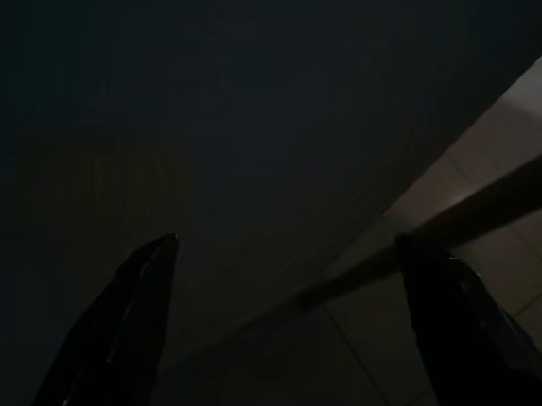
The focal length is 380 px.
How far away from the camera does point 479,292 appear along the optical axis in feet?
0.253

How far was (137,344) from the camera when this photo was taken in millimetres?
77

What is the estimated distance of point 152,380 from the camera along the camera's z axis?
9.2 cm

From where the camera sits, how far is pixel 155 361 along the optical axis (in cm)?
9.6

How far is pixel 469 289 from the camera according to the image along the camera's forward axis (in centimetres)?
7.8

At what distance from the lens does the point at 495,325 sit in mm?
70

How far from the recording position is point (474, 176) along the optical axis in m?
0.872

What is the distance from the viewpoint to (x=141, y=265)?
8.6 cm

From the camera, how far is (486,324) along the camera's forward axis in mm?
70
